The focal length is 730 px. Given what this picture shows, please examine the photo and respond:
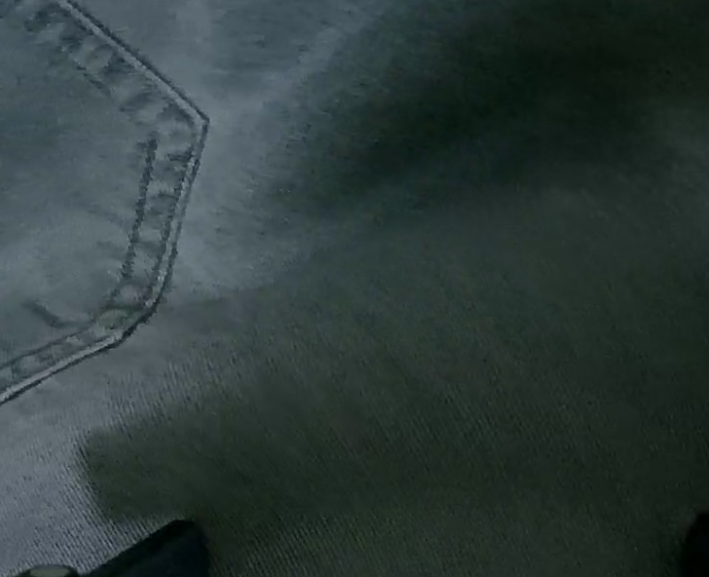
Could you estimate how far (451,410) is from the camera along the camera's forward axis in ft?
0.524

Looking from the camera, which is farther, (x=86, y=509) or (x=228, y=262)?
(x=228, y=262)

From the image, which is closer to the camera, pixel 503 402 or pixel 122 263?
pixel 503 402

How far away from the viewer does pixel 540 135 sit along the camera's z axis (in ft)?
0.589

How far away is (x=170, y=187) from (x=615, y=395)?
130 millimetres

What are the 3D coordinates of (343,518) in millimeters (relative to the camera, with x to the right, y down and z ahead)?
(-3, 49, 152)

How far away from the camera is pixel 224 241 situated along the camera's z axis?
19.5 cm

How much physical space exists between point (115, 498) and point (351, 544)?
55 mm

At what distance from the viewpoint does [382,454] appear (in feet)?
0.516

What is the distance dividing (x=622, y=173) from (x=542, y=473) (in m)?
0.079

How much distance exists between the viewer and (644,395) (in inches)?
6.18

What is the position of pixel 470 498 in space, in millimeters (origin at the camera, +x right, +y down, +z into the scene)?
(25, 45, 151)

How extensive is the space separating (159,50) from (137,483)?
0.391 feet

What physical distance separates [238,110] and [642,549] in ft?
0.491

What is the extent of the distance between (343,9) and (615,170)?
0.080 meters

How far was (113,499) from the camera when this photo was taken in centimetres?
15.5

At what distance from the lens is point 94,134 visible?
0.660 ft

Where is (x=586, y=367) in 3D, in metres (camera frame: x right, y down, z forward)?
(0.053, 0.018, 0.161)

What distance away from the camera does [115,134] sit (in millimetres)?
201

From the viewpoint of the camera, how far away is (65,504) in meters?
0.155
